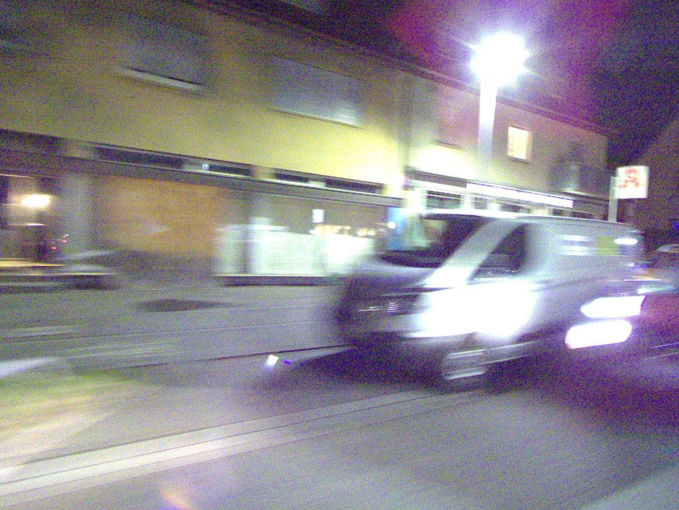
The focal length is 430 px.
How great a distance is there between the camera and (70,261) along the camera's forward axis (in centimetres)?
995

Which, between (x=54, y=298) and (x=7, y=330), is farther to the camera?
(x=54, y=298)

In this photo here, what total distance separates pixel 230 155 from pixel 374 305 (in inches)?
333

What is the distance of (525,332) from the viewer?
507 cm

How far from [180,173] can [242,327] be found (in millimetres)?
5330

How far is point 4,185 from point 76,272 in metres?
7.53

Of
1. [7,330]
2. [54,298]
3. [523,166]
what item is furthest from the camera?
[523,166]

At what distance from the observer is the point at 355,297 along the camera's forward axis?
15.5 ft

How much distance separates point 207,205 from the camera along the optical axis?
426 inches

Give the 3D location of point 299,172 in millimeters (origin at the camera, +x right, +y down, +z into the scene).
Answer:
(-1187, -2372, 12895)

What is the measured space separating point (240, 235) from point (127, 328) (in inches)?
243

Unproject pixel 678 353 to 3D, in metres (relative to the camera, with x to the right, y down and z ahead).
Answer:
(3.08, 0.86, 3.79)

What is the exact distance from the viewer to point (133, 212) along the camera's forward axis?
9983 millimetres

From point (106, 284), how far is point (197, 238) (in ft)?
7.28

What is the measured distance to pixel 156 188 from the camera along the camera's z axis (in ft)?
33.5

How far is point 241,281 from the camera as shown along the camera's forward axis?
11.5m

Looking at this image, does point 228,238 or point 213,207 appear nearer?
point 213,207

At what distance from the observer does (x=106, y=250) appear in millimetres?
9773

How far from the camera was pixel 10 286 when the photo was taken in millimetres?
8739

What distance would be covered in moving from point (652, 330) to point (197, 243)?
30.9 feet

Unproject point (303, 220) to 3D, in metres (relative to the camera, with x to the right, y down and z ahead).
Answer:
(-1.09, -1.01, 13.19)

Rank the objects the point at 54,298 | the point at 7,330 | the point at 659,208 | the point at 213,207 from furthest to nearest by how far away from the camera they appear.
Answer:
the point at 659,208 → the point at 213,207 → the point at 54,298 → the point at 7,330

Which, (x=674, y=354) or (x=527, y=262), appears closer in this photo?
(x=674, y=354)
